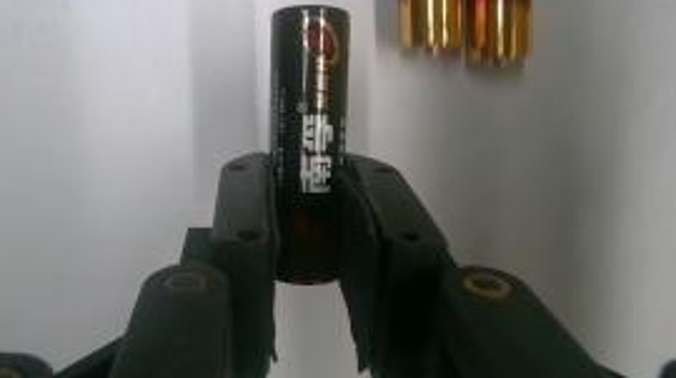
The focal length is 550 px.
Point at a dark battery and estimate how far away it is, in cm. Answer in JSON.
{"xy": [309, 28], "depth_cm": 8.4}
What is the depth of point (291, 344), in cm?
14.5
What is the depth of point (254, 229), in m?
0.078
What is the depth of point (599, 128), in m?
0.139
